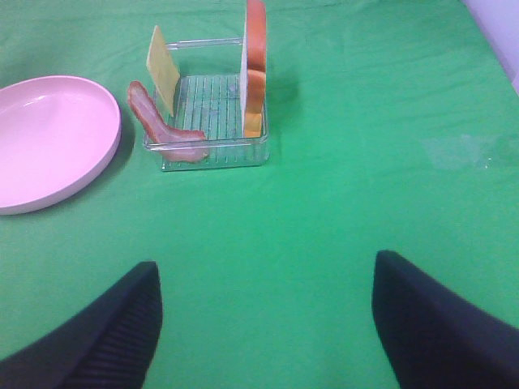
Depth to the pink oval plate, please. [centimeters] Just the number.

50.3

